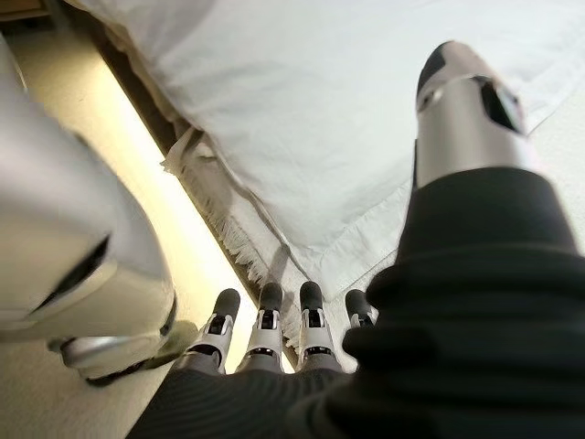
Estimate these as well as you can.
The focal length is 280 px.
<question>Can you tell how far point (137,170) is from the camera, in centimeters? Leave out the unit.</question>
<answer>67.0</answer>
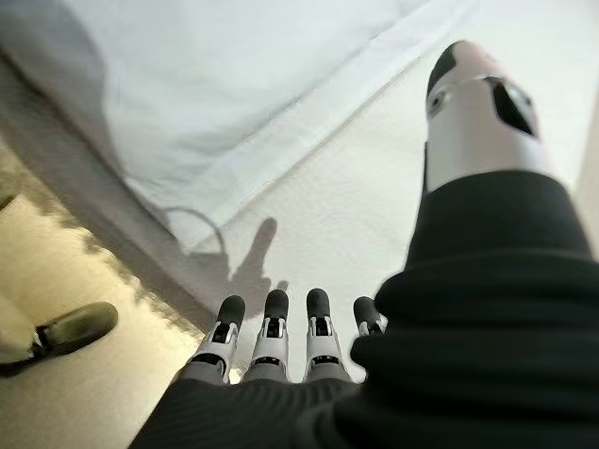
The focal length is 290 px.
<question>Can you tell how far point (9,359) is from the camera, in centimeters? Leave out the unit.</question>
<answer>48.1</answer>
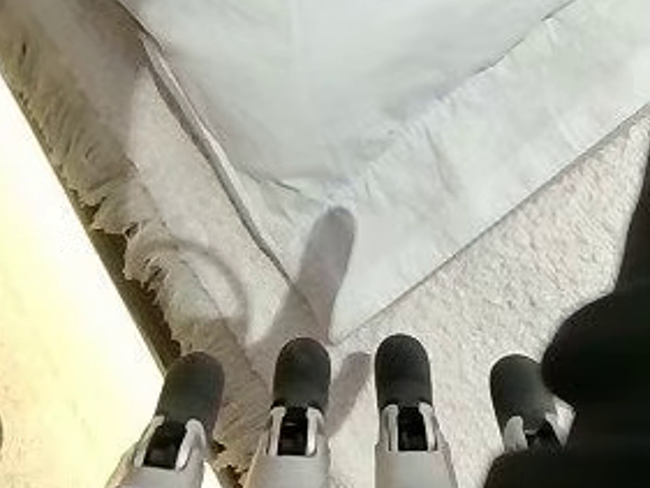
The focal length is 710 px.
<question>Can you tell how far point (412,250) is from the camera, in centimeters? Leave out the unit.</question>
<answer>32.9</answer>
